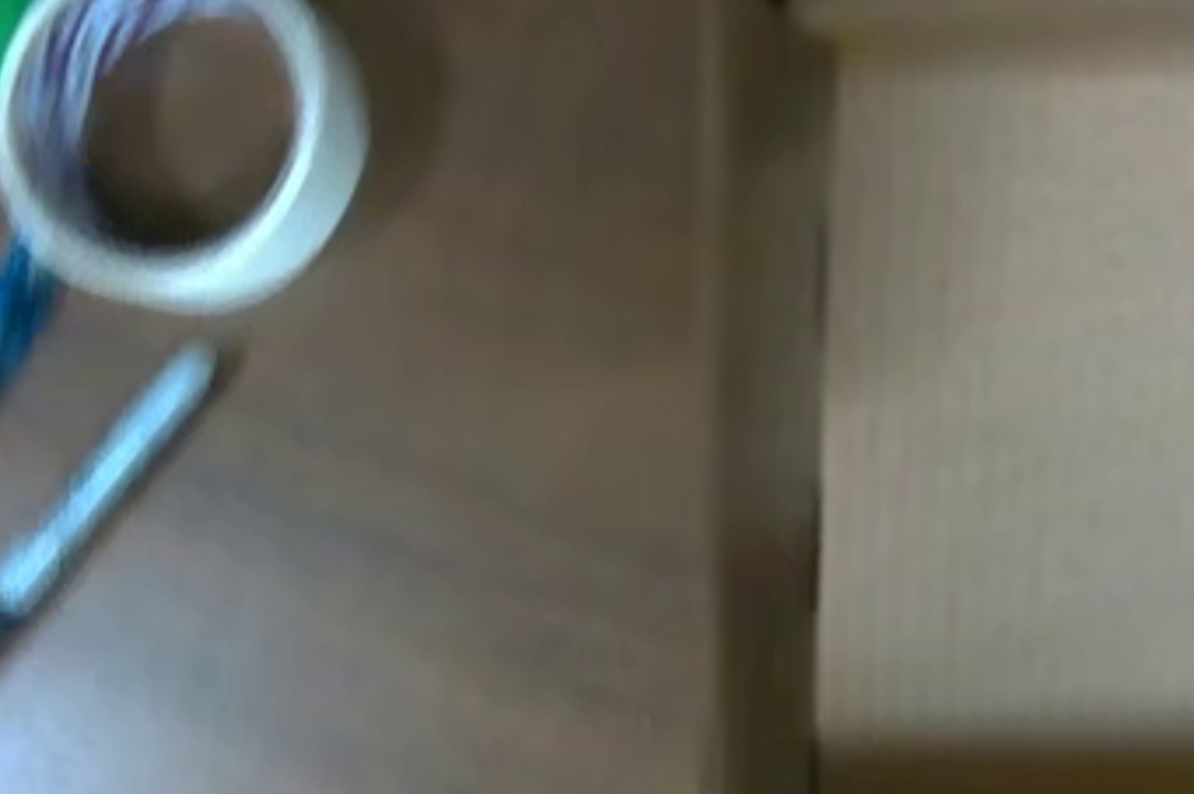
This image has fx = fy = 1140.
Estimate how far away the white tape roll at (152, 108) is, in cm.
29.8
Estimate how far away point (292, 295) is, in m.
0.31
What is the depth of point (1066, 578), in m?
0.17
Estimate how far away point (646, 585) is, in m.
0.29
